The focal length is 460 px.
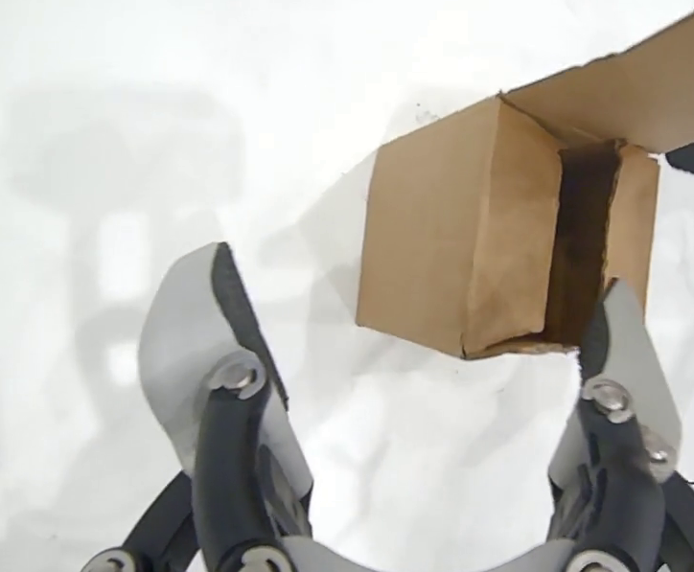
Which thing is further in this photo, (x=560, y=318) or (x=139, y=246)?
(x=139, y=246)

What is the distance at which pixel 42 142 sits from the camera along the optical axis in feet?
0.520

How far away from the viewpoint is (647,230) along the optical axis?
14.5 cm

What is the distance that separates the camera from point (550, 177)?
0.142m

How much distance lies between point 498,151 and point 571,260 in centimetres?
4.9

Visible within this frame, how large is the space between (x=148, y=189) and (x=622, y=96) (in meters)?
0.154

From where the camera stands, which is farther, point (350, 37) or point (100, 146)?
point (350, 37)

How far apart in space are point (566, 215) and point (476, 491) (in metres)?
0.153

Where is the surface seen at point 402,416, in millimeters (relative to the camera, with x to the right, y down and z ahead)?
(25, 60, 212)

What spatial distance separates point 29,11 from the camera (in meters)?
0.155

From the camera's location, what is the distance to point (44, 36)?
157 millimetres

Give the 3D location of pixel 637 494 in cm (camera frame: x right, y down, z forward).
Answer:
(4.5, 3.3, 6.5)

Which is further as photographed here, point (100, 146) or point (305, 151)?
point (305, 151)

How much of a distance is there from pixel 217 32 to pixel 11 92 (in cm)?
6.9

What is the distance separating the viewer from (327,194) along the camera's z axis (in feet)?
0.636

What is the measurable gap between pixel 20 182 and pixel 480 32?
0.201m

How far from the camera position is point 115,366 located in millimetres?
170

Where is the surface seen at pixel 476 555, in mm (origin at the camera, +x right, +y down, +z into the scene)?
(67, 143, 233)

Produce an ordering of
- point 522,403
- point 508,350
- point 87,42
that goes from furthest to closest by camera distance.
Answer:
1. point 522,403
2. point 87,42
3. point 508,350

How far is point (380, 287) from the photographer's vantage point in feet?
0.593

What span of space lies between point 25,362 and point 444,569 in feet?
0.664

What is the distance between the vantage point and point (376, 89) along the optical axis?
0.654 ft

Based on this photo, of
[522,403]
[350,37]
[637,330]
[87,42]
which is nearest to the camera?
[637,330]
